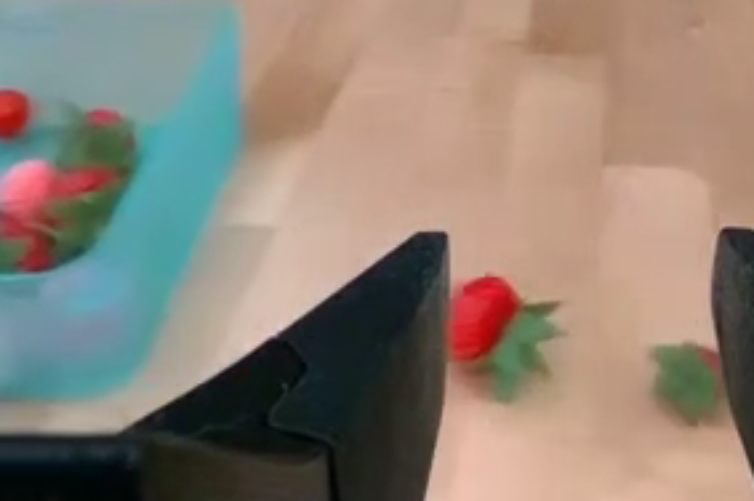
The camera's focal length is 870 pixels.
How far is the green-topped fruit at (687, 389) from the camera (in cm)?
30.8
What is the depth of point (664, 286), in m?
0.343
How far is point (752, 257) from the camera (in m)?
0.096
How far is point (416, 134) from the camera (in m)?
0.433
